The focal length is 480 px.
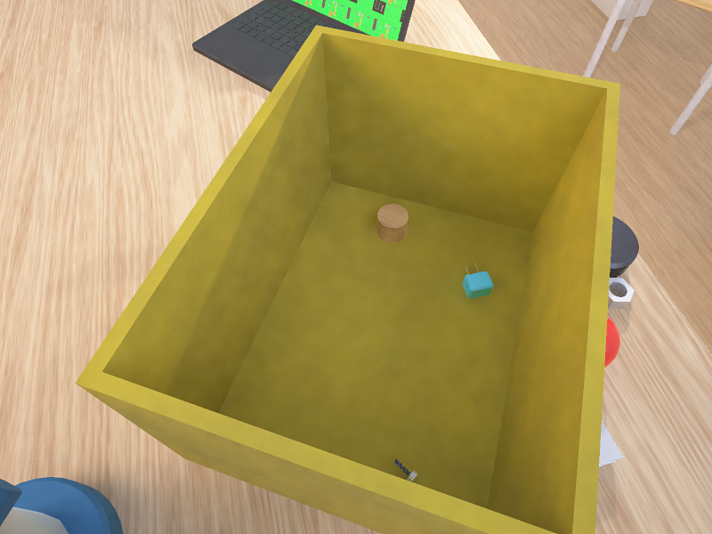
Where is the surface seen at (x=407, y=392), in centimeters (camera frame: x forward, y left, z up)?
(50.4, -5.4, -13.3)

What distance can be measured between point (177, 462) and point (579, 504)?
0.371m

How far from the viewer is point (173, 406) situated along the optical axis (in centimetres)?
27.9

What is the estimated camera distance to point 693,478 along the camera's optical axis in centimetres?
46.2

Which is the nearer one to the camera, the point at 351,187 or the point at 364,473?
the point at 364,473

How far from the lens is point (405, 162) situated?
593 millimetres

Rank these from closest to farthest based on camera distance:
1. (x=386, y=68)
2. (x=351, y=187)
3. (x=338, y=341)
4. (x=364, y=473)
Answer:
1. (x=364, y=473)
2. (x=386, y=68)
3. (x=338, y=341)
4. (x=351, y=187)

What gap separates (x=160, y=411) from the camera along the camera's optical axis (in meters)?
0.277

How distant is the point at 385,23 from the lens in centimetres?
80.3

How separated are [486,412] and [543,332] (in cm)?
12.2

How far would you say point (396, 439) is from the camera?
479 millimetres

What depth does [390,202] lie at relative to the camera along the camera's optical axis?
25.45 inches

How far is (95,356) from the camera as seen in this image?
29.6cm

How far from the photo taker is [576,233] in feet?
1.320

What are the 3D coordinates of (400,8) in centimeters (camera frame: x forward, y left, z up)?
(77.8, -7.2, 42.0)

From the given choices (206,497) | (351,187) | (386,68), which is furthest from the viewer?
(351,187)

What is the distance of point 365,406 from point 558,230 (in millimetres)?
264

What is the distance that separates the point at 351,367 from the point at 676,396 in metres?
0.344

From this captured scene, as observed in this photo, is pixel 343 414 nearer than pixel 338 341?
Yes

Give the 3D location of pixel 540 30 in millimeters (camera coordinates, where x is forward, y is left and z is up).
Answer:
(2200, -848, 1086)

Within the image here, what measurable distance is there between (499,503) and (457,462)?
0.067 m

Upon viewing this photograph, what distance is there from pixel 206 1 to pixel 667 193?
62.01 inches

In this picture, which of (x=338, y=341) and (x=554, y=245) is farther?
(x=338, y=341)
